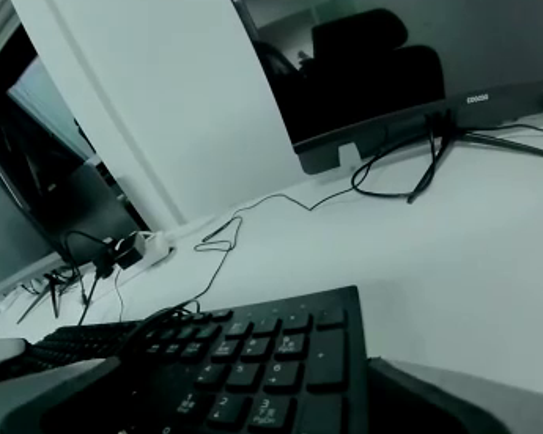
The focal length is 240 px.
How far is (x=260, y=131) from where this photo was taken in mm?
553

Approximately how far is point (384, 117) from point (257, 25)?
21.5 centimetres

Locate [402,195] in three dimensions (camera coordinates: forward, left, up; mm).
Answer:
(347, -198, 35)

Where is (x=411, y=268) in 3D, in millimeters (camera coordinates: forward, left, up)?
(245, -157, -53)

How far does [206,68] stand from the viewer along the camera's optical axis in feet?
1.572

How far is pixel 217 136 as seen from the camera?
553 millimetres

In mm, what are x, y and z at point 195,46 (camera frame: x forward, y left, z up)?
(454, 153, 381)

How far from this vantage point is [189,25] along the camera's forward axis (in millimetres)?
431

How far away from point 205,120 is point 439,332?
57.3cm

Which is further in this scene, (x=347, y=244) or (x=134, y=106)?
(x=134, y=106)

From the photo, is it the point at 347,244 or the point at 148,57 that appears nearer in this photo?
the point at 347,244

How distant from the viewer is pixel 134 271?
17.55 inches

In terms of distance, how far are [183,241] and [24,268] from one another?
1.512 ft

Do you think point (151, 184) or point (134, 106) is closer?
point (134, 106)

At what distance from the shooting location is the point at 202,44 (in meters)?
0.453

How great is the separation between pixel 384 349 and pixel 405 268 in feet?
0.328

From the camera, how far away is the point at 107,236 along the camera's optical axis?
0.551m

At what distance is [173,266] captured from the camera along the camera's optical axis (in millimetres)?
423

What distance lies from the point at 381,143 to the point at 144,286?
544mm

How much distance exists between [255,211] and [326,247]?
20.5cm

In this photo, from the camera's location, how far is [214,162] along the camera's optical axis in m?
0.584
